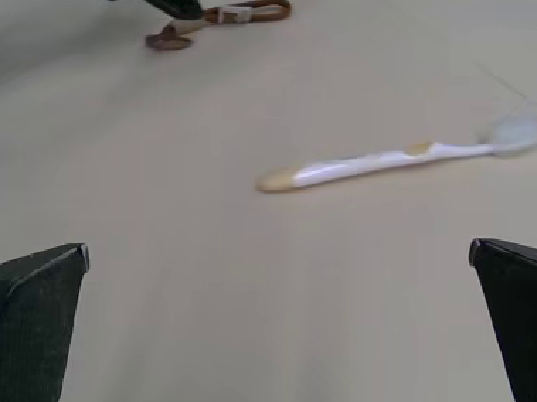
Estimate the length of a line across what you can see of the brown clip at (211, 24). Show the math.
Real size ≈ 13.8 cm
Opposite edges: (146, 43), (288, 2)
Apparent size = √((288 − 146)² + (43 − 2)²) = 148 px
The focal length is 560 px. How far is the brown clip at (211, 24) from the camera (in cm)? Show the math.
Depth = focal length × real size ÷ apparent size = 560 × 13.8 ÷ 148 = 52.2 cm
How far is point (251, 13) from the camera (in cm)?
50.7
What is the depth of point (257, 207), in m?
0.33
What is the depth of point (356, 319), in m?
0.27
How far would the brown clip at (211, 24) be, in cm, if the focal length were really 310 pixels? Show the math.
Depth = focal length × real size ÷ apparent size = 310 × 13.8 ÷ 148 = 28.9 cm
